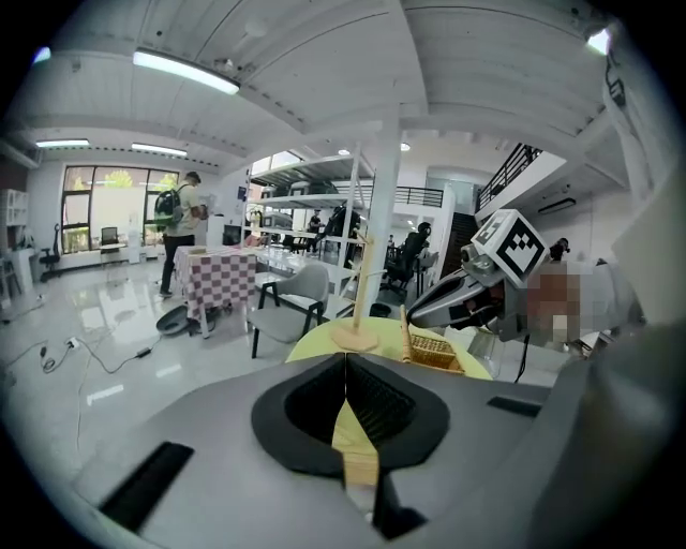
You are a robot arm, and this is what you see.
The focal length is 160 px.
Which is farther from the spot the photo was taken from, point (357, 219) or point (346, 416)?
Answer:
The more distant is point (357, 219).
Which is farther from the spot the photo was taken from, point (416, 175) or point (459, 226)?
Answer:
The more distant is point (416, 175).
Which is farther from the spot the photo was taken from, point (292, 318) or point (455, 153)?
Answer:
The more distant is point (455, 153).
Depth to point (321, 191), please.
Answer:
Estimated at 1.77 metres.
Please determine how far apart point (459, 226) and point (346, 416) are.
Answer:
Roughly 6.67 metres in a straight line.
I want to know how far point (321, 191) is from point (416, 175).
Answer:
I get 6.70 metres.
